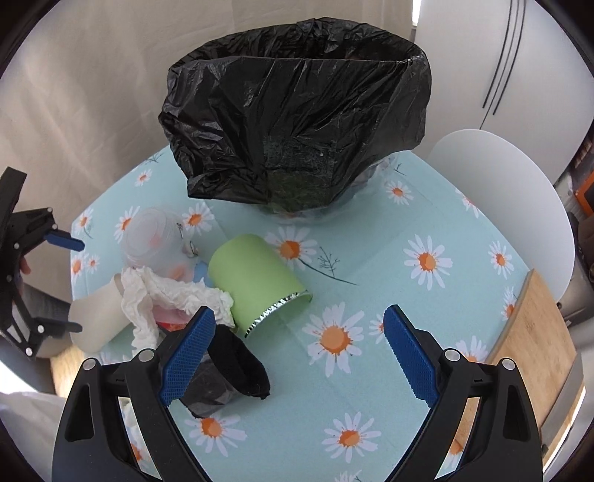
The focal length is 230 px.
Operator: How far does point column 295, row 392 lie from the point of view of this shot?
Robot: Maybe 17.8 centimeters.
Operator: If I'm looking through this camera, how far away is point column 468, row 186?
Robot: It's about 33.4 centimeters away.
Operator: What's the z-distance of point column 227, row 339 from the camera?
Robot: Close to 15.8 centimeters.
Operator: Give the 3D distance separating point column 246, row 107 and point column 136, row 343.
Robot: 20.4 centimeters
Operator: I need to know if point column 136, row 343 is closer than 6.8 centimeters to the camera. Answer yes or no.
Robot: No
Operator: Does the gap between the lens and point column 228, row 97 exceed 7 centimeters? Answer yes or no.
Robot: Yes
